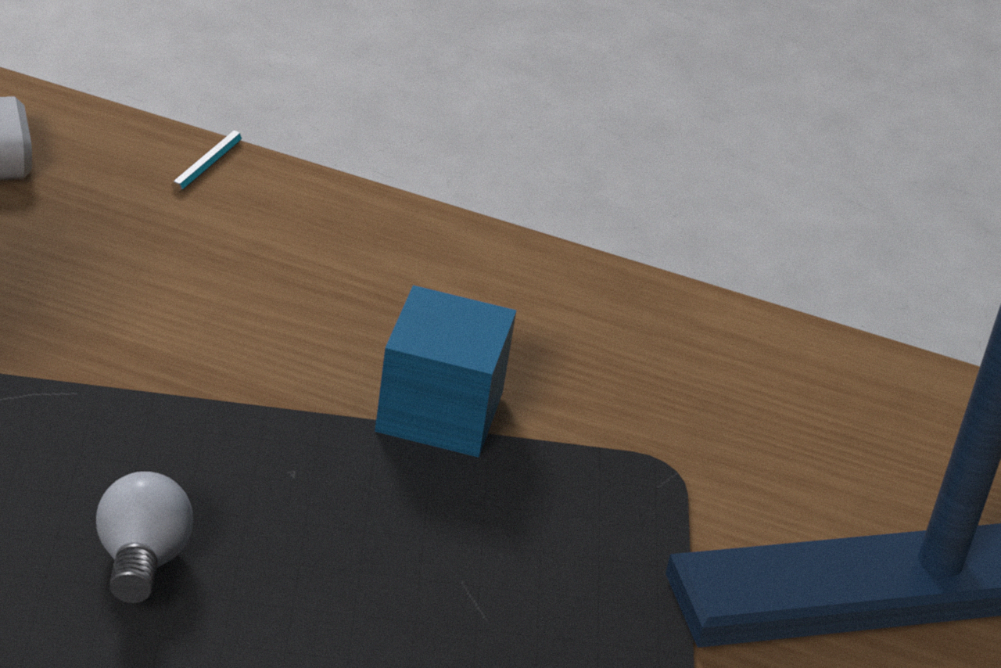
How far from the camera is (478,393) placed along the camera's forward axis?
0.703 meters

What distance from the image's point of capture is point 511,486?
27.92 inches

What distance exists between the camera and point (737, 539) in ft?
2.317

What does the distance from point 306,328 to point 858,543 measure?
193mm

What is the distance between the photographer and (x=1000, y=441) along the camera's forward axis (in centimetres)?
65.3

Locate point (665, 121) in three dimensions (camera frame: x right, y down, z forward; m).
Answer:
(0.147, -0.189, 2.072)

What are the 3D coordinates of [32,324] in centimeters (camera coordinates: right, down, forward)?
(-14.9, -0.3, 74.3)

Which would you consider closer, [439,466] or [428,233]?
[439,466]

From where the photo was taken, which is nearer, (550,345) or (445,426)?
(445,426)

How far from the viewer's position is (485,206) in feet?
6.348

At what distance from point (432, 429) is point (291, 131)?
4.250 feet

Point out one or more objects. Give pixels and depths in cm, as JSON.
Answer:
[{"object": "bulb", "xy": [142, 529], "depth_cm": 64.3}]

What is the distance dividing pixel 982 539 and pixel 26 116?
1.164 ft

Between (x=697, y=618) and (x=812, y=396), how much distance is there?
12.8cm

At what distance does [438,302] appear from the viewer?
0.721m

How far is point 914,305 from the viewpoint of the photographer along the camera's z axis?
190.2 centimetres

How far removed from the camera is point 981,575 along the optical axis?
68.7 centimetres

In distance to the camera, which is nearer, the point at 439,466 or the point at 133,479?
the point at 133,479
